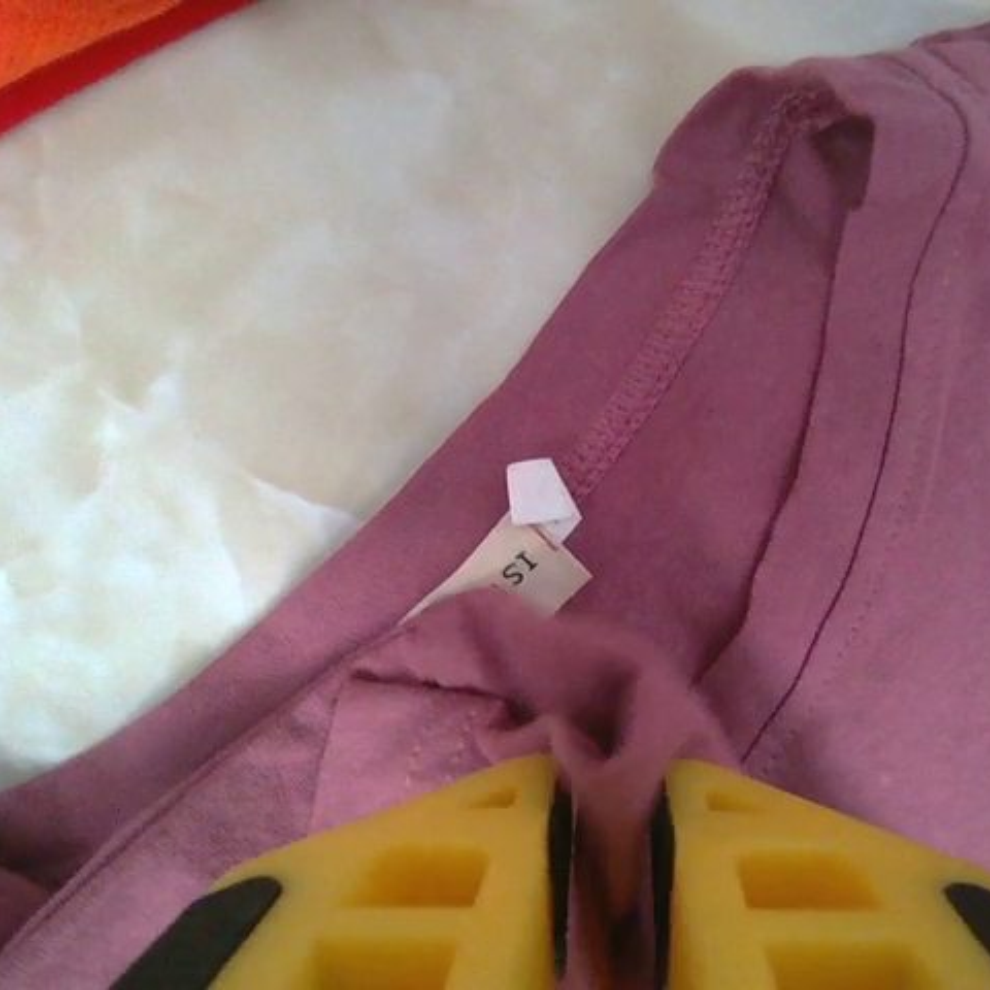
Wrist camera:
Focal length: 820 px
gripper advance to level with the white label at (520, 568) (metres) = 0.044
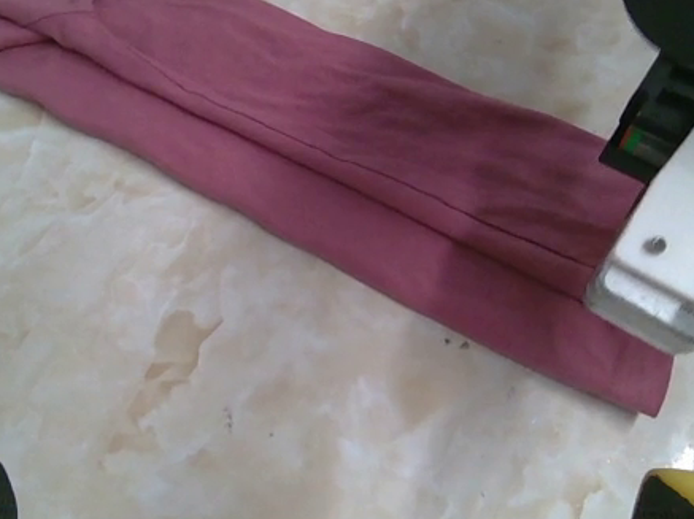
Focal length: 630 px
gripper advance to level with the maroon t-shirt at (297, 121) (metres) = 0.306
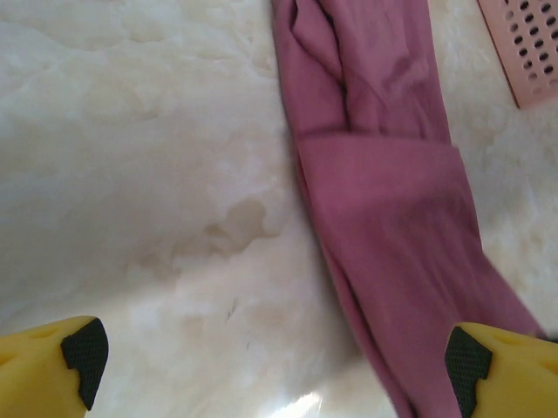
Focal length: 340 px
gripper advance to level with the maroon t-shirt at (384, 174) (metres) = 0.150
